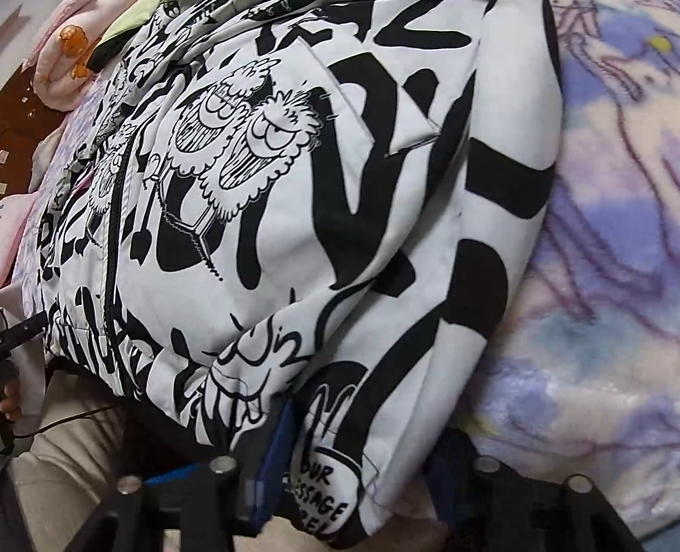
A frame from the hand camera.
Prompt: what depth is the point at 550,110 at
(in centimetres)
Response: 7.4 cm

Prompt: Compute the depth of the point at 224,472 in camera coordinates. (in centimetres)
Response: 6.9 cm

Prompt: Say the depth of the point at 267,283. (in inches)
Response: 4.6 in

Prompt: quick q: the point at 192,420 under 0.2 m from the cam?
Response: yep

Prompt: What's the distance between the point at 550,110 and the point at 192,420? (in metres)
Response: 0.182 m

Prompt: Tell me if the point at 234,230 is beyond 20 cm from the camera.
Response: nope

